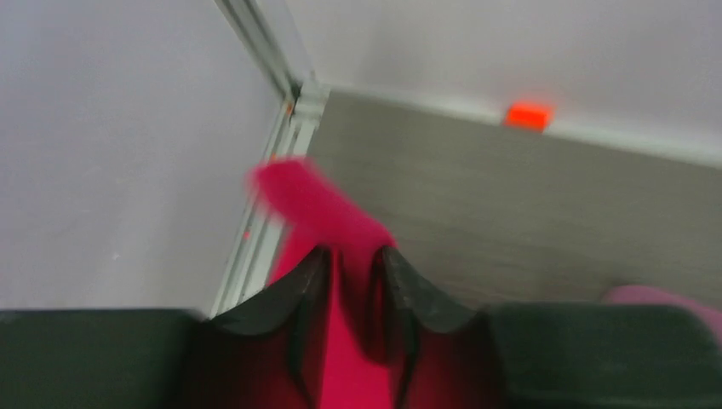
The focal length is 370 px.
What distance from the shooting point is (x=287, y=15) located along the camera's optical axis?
44.8cm

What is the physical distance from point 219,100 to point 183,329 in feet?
1.52

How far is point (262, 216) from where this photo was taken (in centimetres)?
52.9

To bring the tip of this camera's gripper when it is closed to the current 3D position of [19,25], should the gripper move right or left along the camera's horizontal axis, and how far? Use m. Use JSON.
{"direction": "left", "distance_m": 0.220}

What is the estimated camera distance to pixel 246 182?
544mm

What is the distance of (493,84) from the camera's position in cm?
46.6

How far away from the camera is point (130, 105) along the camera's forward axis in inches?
13.01

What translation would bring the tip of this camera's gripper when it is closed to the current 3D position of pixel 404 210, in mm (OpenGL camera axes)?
(61, 12, -336)

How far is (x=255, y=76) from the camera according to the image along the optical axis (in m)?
0.51

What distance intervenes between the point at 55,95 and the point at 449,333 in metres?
0.34

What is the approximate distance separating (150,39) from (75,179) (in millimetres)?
142

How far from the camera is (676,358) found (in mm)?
32

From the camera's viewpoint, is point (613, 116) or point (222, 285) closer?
point (613, 116)

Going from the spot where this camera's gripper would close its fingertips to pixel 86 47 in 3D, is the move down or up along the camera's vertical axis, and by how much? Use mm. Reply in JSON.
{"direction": "up", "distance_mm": 141}

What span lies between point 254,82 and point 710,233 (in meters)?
0.60

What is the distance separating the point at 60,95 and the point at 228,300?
333mm

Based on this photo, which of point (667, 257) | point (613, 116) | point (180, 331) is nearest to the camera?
point (180, 331)

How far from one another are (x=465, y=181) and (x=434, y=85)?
0.453 feet

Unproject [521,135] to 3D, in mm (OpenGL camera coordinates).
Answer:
(214, 94, -489)

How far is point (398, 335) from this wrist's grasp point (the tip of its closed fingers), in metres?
0.11

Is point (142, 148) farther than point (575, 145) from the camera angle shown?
No

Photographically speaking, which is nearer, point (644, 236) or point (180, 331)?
point (180, 331)

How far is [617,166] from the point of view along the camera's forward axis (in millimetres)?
459

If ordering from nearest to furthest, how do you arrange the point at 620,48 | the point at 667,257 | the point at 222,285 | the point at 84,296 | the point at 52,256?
the point at 52,256
the point at 84,296
the point at 620,48
the point at 667,257
the point at 222,285

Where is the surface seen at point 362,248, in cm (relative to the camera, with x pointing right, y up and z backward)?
(0.0, -1.5, -13.1)

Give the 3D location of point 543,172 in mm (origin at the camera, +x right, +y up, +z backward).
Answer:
(235, 42, -471)

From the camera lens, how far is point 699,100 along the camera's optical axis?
399 mm
